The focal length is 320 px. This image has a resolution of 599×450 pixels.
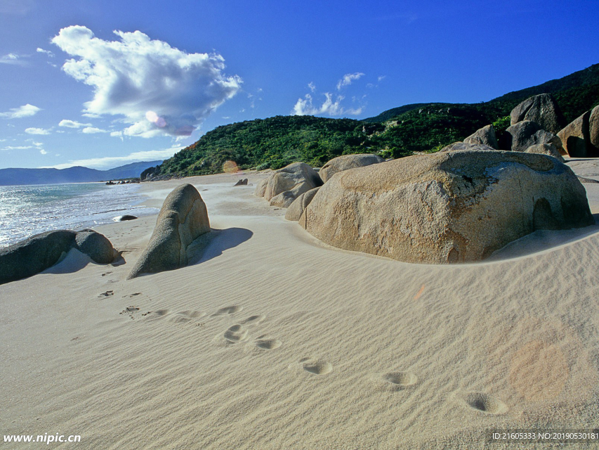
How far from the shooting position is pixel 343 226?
5.08 m

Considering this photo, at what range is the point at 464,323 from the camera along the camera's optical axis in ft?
8.90

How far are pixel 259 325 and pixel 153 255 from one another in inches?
117

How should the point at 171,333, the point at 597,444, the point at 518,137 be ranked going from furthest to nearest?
the point at 518,137 > the point at 171,333 > the point at 597,444

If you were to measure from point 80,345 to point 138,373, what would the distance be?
2.96ft

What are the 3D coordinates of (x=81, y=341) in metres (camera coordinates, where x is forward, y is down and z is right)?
(2.97, 1.09, -2.04)

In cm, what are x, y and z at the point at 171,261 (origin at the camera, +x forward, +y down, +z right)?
(529, 60, -212)

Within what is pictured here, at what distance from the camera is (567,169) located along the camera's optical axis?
15.7ft

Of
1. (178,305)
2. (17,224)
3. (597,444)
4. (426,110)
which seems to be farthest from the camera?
(426,110)

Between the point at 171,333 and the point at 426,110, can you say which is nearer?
the point at 171,333

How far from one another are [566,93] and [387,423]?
42.2m

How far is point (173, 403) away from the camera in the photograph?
209cm

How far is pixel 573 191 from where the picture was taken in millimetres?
4549

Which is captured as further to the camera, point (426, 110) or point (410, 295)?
point (426, 110)

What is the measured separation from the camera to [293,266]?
14.8 feet

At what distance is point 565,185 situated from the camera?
14.9ft

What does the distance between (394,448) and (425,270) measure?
226cm

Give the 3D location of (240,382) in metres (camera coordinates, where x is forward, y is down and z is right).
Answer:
(2.25, 1.10, -0.41)

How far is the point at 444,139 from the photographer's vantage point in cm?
3081

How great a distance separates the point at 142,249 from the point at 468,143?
15.1 meters

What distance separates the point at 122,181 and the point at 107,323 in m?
63.3

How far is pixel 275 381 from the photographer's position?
2.24 metres

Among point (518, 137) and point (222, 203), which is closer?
point (222, 203)
